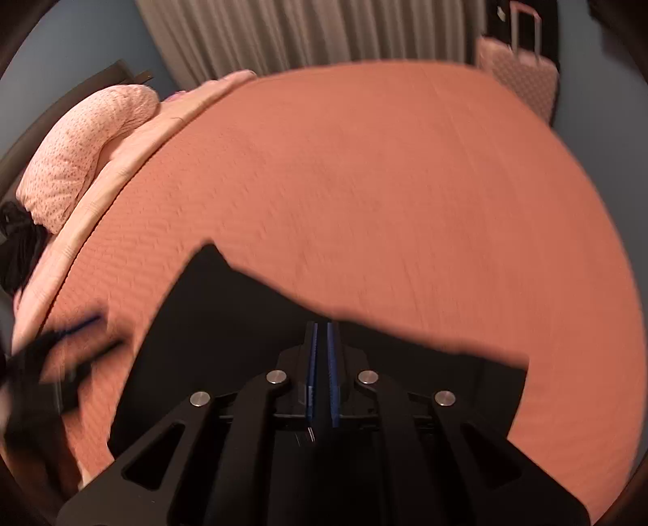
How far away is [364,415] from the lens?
2.59 inches

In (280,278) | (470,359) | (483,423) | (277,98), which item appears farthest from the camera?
(277,98)

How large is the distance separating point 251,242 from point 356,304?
15.0 cm

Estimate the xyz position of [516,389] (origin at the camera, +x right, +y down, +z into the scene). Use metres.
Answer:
(0.150, 0.096, 0.130)

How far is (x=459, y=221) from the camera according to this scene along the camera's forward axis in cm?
24.0

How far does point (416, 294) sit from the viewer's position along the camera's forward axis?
0.207 metres

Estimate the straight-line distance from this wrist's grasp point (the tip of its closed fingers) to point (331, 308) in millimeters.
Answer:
90

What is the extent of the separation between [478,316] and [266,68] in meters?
1.880

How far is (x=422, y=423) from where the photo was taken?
0.206ft

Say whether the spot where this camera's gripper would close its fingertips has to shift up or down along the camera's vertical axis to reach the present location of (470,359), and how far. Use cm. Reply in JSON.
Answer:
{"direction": "down", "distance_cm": 3.7}

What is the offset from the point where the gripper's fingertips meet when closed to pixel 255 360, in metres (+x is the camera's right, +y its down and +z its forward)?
(-0.058, 0.043, 0.062)

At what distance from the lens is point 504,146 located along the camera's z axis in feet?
1.013

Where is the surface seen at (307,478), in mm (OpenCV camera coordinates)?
(-12, 157, 132)

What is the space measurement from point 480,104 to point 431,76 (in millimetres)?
281

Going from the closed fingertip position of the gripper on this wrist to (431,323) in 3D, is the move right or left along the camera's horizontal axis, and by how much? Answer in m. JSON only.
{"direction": "right", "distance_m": 0.089}

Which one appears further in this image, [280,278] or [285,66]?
[285,66]

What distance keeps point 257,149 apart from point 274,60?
1.438 meters

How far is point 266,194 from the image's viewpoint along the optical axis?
1.116ft

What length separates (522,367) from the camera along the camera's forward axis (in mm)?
140

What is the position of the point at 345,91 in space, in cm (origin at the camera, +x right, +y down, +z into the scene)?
(5.9, -46.6, 54.3)

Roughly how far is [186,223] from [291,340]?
0.277m

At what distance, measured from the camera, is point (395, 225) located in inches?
10.14

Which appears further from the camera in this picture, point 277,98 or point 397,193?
point 277,98

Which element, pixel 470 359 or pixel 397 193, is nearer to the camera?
pixel 470 359

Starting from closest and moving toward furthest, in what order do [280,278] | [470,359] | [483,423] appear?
[483,423] → [470,359] → [280,278]

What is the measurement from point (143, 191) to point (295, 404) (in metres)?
0.626

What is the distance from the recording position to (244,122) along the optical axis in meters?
0.535
